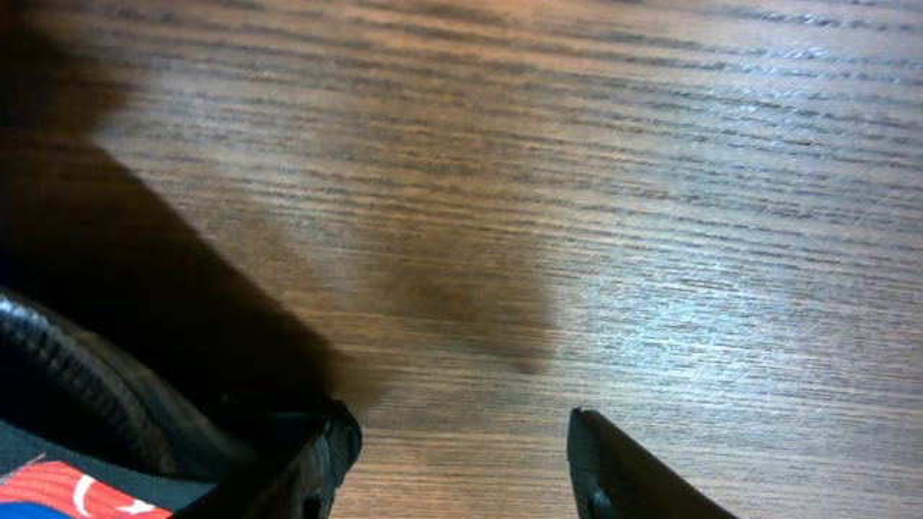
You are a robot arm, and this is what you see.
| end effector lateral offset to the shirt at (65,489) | 0.086 meters to the left |
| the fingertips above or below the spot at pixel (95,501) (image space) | above |
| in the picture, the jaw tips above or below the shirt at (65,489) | above |
